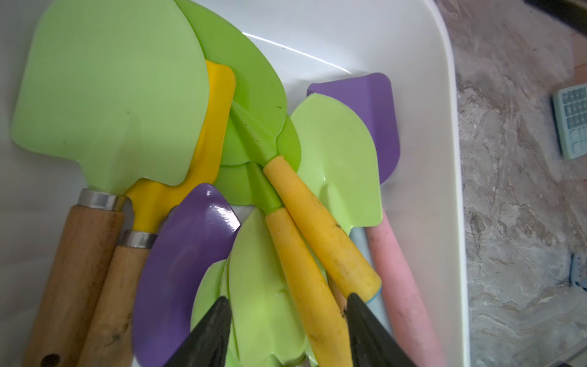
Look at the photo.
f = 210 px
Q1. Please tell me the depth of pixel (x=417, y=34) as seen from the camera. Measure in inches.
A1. 5.6 inches, roughly.

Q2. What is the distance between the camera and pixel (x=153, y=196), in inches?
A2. Somewhere near 4.7 inches.

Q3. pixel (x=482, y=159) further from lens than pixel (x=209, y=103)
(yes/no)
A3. Yes

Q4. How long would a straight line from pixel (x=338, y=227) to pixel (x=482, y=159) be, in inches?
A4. Estimated: 10.9 inches.

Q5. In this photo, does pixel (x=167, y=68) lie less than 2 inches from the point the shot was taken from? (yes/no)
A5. No

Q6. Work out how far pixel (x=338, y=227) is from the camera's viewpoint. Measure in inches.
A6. It's about 5.1 inches away.

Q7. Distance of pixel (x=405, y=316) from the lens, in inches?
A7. Depth: 5.2 inches.

